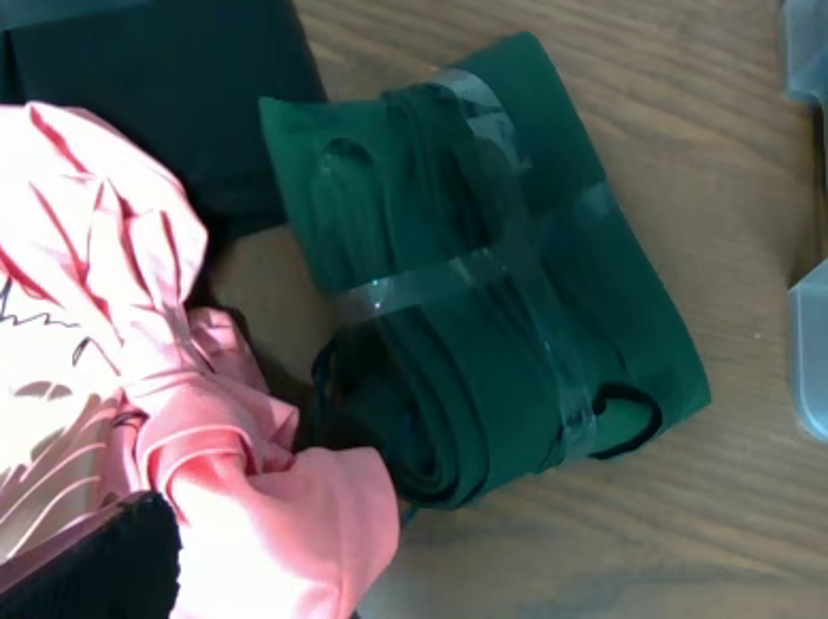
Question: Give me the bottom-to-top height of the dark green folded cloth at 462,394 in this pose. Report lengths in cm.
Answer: 5.9 cm

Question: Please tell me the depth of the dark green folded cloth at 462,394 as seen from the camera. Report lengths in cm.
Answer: 23.0 cm

